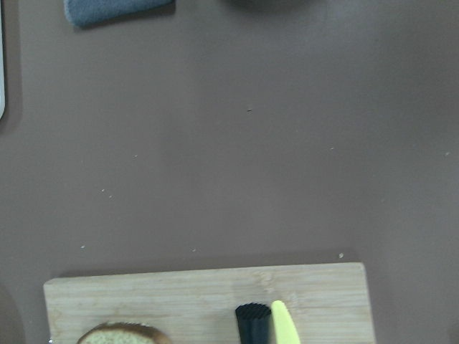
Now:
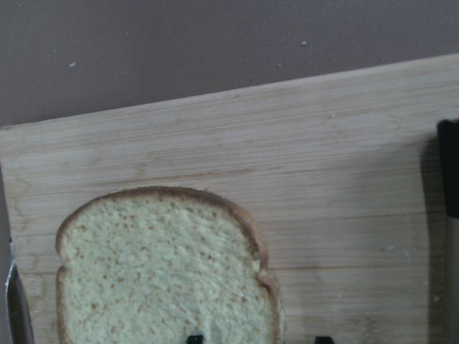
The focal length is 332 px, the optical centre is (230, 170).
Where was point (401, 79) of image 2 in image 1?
[229, 280]
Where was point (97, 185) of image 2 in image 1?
[95, 316]
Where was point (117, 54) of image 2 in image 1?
[105, 243]
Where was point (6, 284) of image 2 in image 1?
out of view
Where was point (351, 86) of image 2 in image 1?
[209, 281]
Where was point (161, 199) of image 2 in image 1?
[124, 332]
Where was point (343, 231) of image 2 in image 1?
out of view
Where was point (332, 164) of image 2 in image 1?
[202, 316]
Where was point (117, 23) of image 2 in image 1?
[105, 228]
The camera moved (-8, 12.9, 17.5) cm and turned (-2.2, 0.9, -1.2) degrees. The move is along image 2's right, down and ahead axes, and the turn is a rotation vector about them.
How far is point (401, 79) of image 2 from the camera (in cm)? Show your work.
In image 1: (229, 280)
Lens distortion: small
With the camera's turn undone = (229, 280) rotated by (2.2, -0.9, 1.2) degrees = (222, 266)
Shift in y = 266 - 79 = 187 px
Pixels from centre = 266 - 170 = 96 px
Depth = (focal length * move down - pixels from centre * move ahead) / shift = (332 * 12.9 - 96 * 17.5) / 187 = (4282.8 - 1680) / 187 = 2602.8 / 187 = 13.9 cm
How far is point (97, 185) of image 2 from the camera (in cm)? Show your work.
In image 1: (95, 316)
Lens distortion: small
With the camera's turn undone = (95, 316) rotated by (2.2, -0.9, 1.2) degrees = (88, 299)
Shift in y = 299 - 185 = 114 px
Pixels from centre = 299 - 170 = 129 px
Depth = (focal length * move down - pixels from centre * move ahead) / shift = (332 * 12.9 - 129 * 17.5) / 114 = (4282.8 - 2257.5) / 114 = 2025.3 / 114 = 17.8 cm
